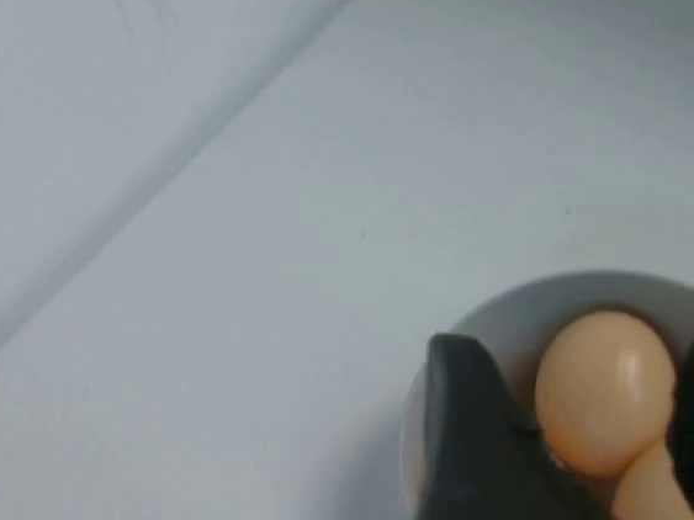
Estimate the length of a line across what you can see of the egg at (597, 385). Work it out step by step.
Physical size: about 4.9 cm
Endpoints: (556, 337), (649, 444)
Size in pixels = sqrt((649 - 556)^2 + (444 - 337)^2) = 142 px
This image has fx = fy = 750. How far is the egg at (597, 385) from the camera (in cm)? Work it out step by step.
Distance = focal length * physical size / size in pixels = 750 * 4.9 / 142 = 25.9 cm
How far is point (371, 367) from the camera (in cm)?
36.2
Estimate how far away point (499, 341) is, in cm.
29.4
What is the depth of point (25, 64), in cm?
45.1
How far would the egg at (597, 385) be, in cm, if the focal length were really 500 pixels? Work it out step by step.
Distance = focal length * physical size / size in pixels = 500 * 4.9 / 142 = 17.3 cm
